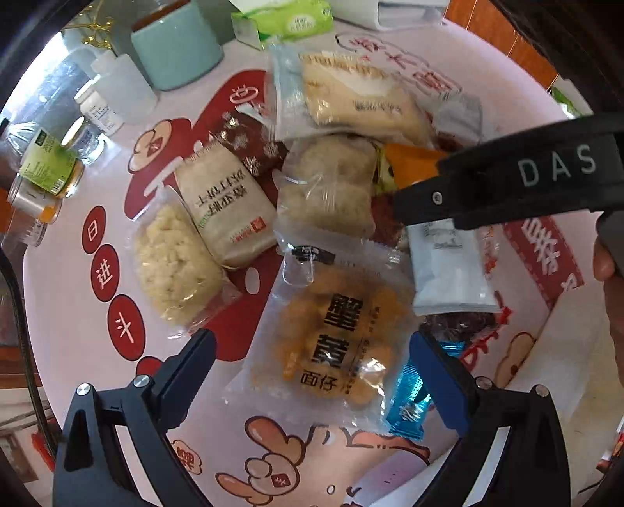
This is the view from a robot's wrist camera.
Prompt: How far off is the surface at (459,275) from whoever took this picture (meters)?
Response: Approximately 0.102m.

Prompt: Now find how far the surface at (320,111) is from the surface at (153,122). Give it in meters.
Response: Approximately 0.236m.

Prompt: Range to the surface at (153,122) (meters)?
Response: Approximately 0.219m.

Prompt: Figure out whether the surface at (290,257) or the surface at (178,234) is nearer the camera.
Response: The surface at (290,257).

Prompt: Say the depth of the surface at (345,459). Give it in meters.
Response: Approximately 0.135m.

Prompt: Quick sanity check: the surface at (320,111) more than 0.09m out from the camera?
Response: Yes.

